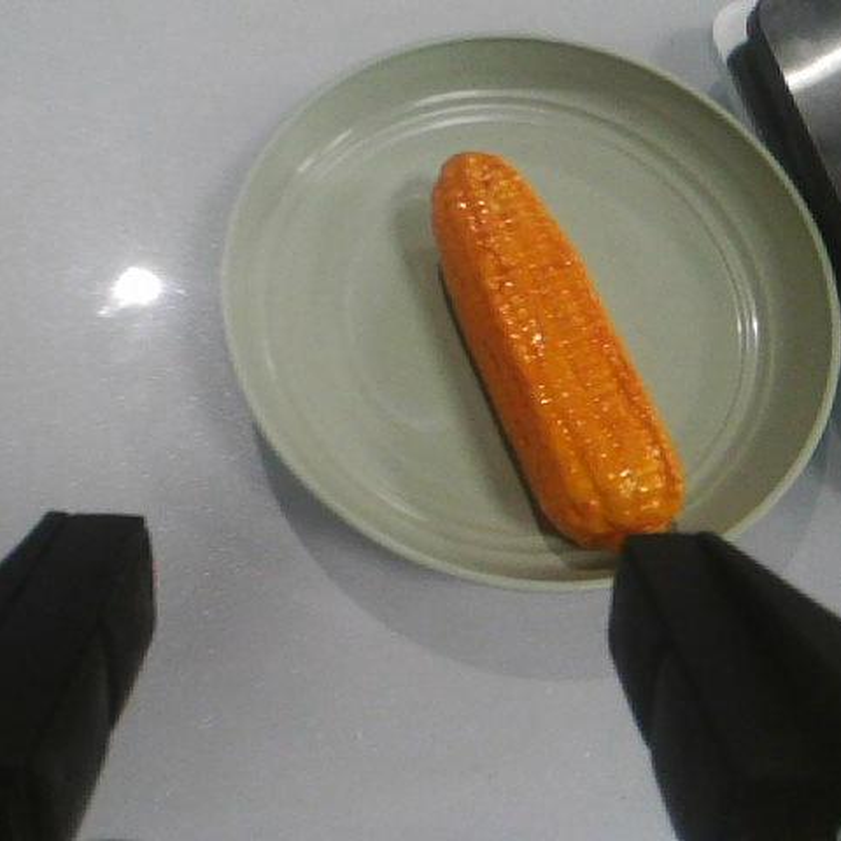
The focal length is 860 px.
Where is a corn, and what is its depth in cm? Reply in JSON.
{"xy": [575, 412], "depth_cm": 24.2}
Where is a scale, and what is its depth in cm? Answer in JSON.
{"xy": [840, 86], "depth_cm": 30.9}
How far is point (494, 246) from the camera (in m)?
0.264
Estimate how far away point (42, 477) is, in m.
0.270
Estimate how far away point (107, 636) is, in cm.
8.9
